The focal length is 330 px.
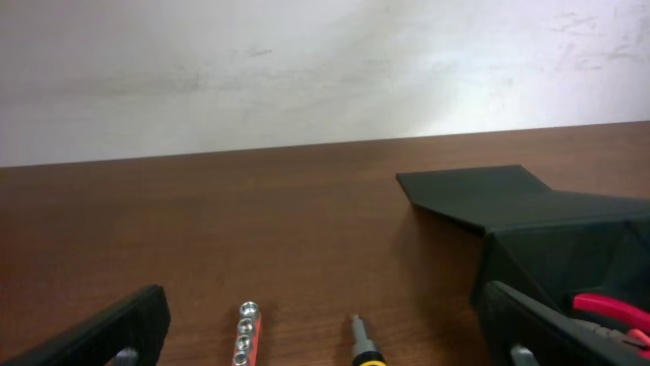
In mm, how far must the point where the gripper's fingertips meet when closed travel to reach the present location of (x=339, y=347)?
199

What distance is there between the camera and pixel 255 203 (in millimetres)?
458

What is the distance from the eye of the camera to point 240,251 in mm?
372

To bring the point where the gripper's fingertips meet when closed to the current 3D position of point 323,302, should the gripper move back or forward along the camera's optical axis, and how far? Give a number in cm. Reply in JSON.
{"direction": "forward", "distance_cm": 21.3}

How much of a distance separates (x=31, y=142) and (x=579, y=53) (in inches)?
39.41

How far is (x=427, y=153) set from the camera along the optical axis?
59.0 centimetres

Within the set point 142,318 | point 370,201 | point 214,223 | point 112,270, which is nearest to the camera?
point 142,318

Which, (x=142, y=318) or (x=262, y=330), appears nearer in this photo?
(x=142, y=318)

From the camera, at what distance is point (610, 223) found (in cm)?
27.5

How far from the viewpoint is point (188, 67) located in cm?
54.8

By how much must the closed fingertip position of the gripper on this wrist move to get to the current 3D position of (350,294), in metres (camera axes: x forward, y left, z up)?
(0.221, -0.025, -0.072)

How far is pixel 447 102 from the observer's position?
0.63 metres

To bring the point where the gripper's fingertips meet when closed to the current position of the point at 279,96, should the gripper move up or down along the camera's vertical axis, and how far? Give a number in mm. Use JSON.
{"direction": "up", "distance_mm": 191}

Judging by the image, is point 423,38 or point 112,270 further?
point 423,38

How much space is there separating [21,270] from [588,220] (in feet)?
1.83

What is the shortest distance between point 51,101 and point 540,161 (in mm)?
823

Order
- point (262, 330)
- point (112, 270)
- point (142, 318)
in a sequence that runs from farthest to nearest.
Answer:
1. point (112, 270)
2. point (262, 330)
3. point (142, 318)

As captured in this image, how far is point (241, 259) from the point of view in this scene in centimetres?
36.0

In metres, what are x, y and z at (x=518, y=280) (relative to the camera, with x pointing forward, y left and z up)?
(0.237, -0.139, -0.069)

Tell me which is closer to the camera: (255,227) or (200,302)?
(200,302)

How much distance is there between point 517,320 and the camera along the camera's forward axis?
78mm

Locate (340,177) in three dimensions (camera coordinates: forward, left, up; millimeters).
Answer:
(518, -23, 10)

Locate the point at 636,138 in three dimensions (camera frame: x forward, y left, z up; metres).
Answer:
(0.621, -0.591, 0.086)

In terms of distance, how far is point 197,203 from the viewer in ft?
1.51

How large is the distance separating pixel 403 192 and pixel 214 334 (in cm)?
30.7

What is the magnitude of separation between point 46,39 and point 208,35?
242 mm

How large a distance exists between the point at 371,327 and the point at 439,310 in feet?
0.22
